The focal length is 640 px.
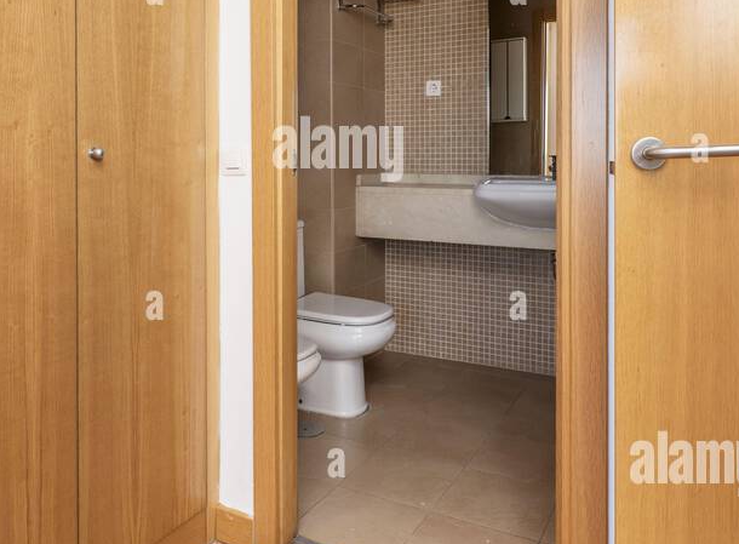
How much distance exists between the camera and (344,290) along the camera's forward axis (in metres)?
3.16

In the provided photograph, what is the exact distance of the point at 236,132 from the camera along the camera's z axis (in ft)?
5.48

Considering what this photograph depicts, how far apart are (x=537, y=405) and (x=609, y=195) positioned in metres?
1.73

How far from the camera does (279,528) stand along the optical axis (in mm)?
1728

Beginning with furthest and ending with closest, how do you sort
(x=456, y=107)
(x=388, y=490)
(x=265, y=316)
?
(x=456, y=107) > (x=388, y=490) > (x=265, y=316)

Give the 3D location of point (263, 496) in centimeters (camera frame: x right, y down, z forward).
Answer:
(-28, 57, 173)

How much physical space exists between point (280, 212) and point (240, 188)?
14 centimetres

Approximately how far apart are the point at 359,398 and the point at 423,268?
0.96 m

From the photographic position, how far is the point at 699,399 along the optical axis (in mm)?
1138

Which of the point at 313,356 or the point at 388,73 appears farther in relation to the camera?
the point at 388,73

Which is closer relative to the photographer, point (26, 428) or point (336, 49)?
point (26, 428)

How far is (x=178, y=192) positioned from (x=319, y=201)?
147cm

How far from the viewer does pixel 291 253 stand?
1.70m

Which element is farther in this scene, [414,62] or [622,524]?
[414,62]

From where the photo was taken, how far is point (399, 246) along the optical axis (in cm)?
347

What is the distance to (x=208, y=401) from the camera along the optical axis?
1.76 meters

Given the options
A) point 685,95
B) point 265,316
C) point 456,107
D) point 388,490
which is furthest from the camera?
point 456,107

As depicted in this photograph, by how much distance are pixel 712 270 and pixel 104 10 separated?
130cm

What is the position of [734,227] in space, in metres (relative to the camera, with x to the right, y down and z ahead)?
(0.60, -0.08, 1.09)

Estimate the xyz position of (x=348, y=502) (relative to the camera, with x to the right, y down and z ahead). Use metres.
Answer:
(-0.07, 0.68, 2.01)

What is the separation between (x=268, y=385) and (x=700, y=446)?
100cm

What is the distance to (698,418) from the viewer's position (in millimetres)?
1140

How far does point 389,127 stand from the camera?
338 centimetres
